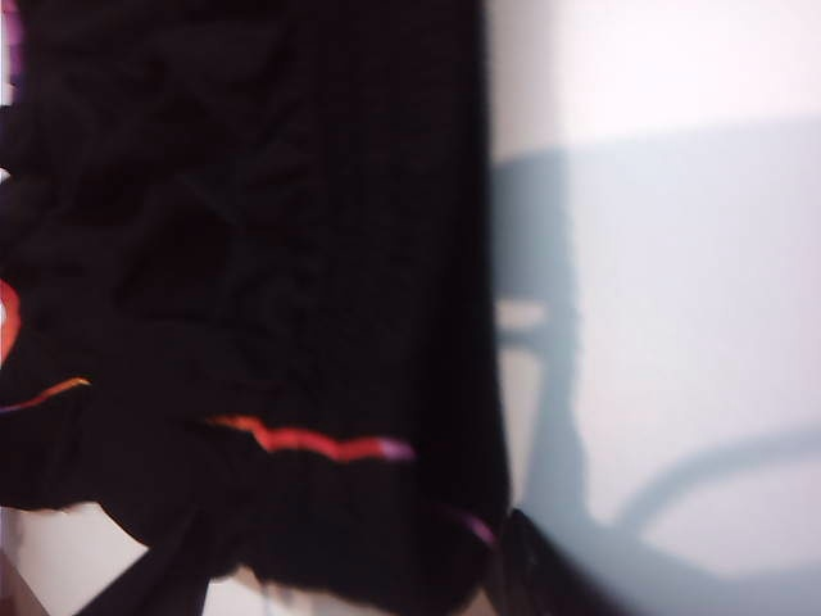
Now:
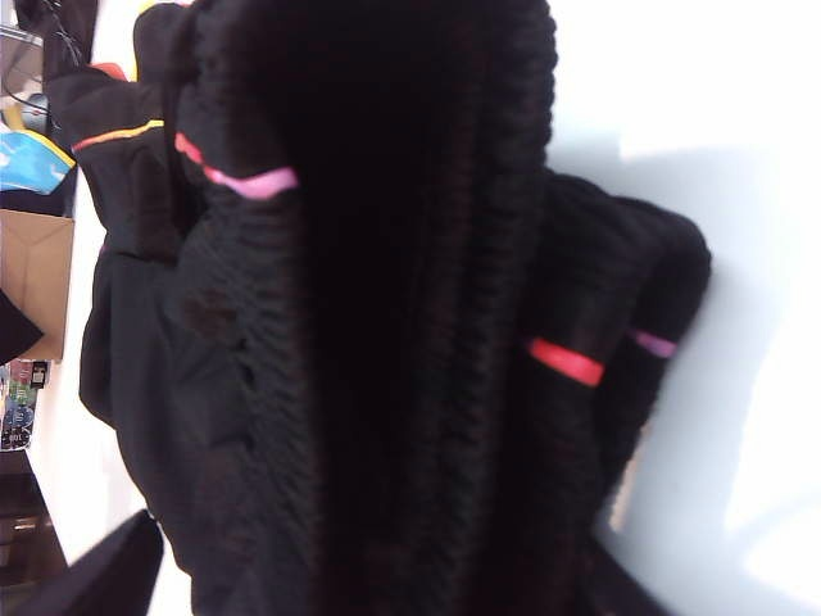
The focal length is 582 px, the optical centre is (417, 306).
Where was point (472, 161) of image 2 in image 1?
moved
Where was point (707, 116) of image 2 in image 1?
out of view
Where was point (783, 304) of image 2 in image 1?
out of view
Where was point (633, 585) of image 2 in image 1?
on the gripper
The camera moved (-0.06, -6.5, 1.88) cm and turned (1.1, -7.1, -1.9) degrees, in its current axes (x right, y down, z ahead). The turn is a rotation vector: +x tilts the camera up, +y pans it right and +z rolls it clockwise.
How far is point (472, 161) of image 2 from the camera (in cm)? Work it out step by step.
Same point in image 1: it moved, so can't triangulate
Estimated depth ≈ 7.2 cm
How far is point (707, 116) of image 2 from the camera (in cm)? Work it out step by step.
Same point in image 1: out of view, so can't triangulate
Estimated depth ≈ 8.5 cm
